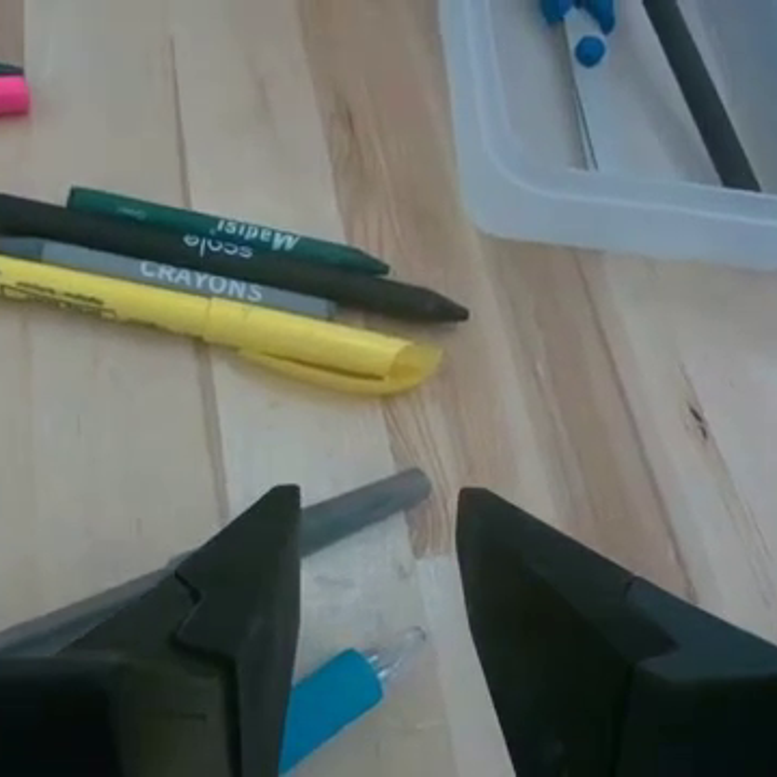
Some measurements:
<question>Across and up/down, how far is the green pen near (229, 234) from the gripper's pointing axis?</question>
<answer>34 mm left, then 30 mm up</answer>
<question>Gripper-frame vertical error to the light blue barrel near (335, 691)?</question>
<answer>56 mm down</answer>
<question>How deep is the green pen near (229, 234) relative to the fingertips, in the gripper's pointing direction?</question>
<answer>94 mm</answer>
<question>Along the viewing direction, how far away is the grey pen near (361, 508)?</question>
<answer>172 mm</answer>
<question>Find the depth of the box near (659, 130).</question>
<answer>254 mm</answer>
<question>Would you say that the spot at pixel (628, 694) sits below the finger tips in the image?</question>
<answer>yes</answer>
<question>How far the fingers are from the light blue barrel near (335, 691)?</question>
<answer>60 mm</answer>
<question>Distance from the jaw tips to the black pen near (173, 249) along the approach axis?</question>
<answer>87 mm</answer>
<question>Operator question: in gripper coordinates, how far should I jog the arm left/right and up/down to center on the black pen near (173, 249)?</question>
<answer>48 mm left, then 27 mm up</answer>
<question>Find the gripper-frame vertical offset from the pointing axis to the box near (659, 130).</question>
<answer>56 mm up</answer>
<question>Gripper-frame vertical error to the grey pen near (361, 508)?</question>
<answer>31 mm down</answer>
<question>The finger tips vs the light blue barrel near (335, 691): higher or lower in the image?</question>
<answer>higher</answer>
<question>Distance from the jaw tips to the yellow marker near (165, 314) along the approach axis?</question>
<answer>75 mm</answer>
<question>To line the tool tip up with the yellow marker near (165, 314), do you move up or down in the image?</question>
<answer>up</answer>
